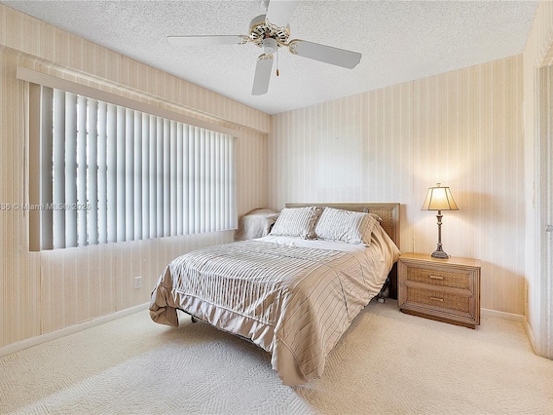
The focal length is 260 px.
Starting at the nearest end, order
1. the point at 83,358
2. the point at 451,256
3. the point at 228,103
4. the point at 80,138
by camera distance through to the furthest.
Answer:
the point at 83,358 < the point at 80,138 < the point at 451,256 < the point at 228,103

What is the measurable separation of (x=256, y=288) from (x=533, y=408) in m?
1.70

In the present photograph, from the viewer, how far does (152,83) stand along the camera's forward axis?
2.91 metres

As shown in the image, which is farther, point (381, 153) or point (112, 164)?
point (381, 153)

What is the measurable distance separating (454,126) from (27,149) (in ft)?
13.6

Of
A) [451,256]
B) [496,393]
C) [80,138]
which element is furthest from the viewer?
[451,256]

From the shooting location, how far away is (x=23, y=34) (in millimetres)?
2076

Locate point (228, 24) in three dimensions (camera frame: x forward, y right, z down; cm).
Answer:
(217, -39, -150)

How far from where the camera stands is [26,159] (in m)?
2.19

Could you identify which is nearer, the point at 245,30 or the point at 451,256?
the point at 245,30

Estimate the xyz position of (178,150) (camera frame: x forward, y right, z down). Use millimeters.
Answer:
(3261, -1205, -702)

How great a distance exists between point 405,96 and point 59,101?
11.8ft

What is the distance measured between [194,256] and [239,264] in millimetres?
540

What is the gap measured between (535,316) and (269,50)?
2.86 m

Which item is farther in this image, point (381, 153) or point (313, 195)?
point (313, 195)

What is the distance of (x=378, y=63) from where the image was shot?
2767 mm

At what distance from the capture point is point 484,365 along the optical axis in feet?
6.12

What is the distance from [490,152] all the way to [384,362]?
7.83ft

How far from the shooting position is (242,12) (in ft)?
6.61

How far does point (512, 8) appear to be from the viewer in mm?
1955

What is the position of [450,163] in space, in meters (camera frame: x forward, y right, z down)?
(2.96, 1.95, -0.50)

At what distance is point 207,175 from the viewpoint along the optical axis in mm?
3650

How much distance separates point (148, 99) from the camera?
301cm
